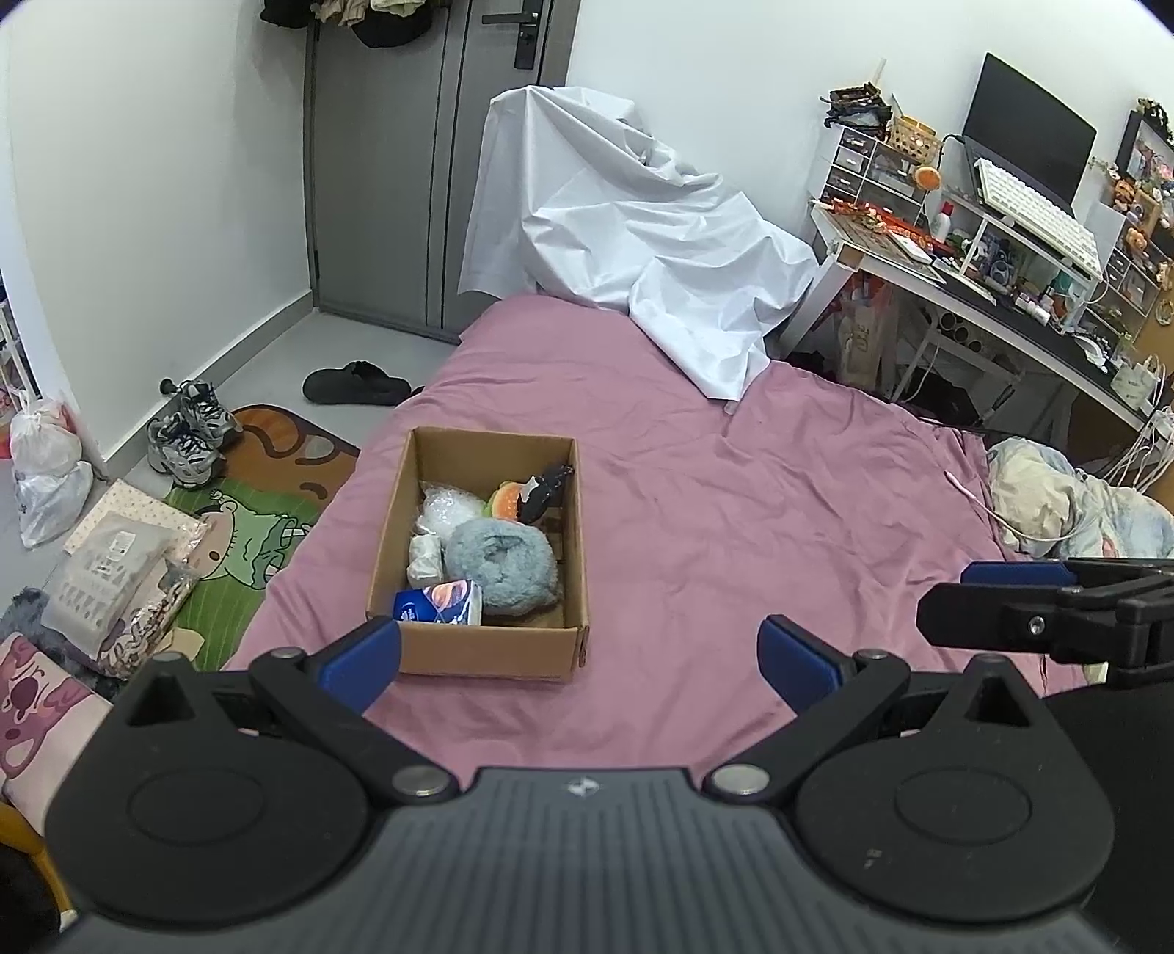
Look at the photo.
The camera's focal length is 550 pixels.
the depth move for the keyboard located at column 1004, row 194 to reach the grey fluffy plush located at column 507, row 558, relative to the camera, is closer
Which way the keyboard located at column 1004, row 194 moves to reach the grey fluffy plush located at column 507, row 558, left or right in the image: left.
The keyboard located at column 1004, row 194 is the target; the vertical direction the grey fluffy plush located at column 507, row 558 needs to travel in the image is up.
